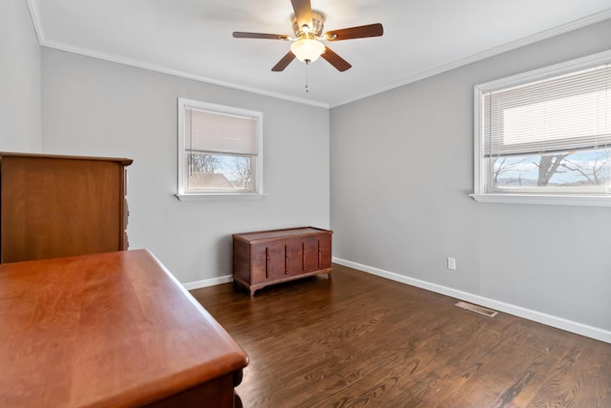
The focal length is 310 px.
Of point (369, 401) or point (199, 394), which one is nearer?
point (199, 394)

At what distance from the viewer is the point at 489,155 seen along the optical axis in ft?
9.85

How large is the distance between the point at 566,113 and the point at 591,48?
19.2 inches

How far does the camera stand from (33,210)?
1544mm

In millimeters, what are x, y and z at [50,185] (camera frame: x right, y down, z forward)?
(-1327, -95, 1588)

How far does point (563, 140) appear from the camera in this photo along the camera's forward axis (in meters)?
2.56

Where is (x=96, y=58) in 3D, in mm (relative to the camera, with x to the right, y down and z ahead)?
(-2015, -1406, 2952)

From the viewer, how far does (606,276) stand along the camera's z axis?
2.37 meters

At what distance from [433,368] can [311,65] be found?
2.93m

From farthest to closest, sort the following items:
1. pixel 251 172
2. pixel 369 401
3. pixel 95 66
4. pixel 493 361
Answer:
pixel 251 172, pixel 95 66, pixel 493 361, pixel 369 401

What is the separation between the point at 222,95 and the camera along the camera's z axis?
12.1ft

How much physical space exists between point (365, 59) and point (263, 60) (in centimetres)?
104

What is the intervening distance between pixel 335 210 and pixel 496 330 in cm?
259

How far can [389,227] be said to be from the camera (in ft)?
12.9

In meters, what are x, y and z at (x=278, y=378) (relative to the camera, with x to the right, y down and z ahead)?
(-0.17, 1.09, 1.91)

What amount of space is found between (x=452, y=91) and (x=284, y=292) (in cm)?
285

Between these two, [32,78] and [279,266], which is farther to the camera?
[279,266]

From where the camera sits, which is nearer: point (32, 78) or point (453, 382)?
point (453, 382)

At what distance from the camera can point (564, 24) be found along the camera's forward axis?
244 cm

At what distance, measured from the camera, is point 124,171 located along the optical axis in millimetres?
1787

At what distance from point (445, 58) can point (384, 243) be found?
2213mm

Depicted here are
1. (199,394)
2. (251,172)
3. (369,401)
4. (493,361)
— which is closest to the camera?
(199,394)

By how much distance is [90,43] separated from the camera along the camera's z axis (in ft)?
9.08
